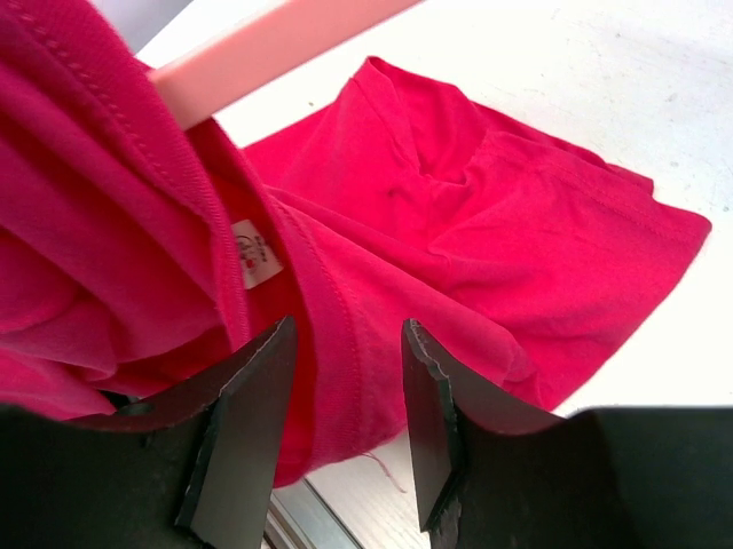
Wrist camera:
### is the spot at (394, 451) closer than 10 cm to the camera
no

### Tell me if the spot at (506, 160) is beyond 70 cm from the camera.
no

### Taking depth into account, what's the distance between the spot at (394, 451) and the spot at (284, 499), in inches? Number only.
3.0

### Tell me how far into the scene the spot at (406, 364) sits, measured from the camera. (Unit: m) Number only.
0.139

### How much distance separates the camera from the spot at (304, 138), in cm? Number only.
37.4

